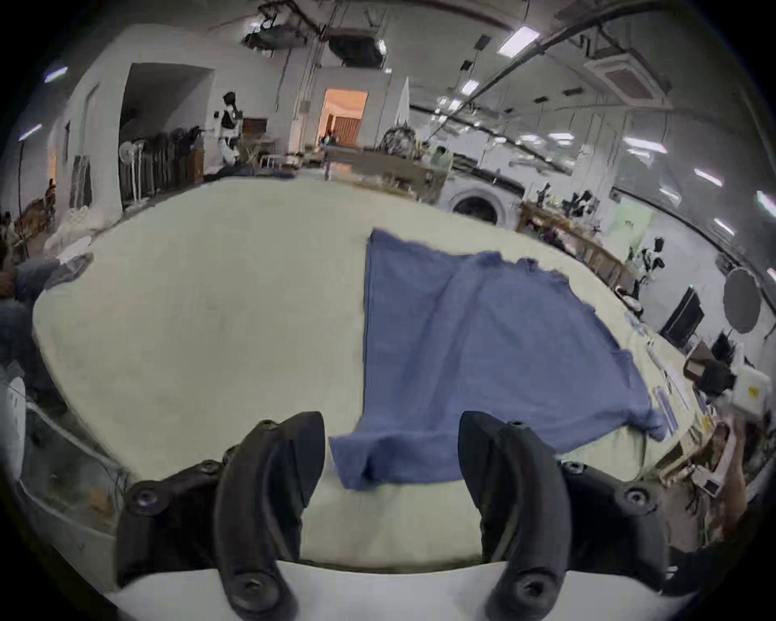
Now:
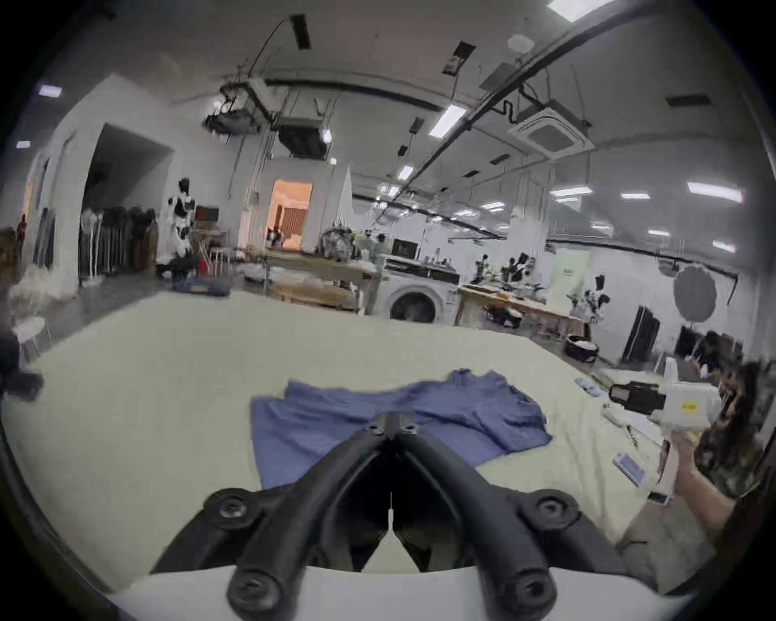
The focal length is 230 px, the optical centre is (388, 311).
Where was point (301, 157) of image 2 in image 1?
[354, 65]
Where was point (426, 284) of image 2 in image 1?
[490, 190]
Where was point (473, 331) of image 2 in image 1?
[534, 240]
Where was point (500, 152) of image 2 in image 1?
[573, 84]
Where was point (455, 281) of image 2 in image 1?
[519, 194]
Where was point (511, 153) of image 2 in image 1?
[585, 88]
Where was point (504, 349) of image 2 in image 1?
[563, 264]
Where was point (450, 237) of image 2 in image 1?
[512, 161]
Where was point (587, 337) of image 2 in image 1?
[635, 295]
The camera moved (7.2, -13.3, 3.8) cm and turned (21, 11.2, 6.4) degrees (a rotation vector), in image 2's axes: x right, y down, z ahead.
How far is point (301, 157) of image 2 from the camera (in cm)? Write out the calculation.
In image 1: (354, 65)
Lens distortion: too large to triangulate
Estimated depth: about 521.4 cm
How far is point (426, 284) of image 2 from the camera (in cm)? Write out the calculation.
In image 1: (490, 190)
Lens distortion: too large to triangulate
Estimated depth: about 163.9 cm
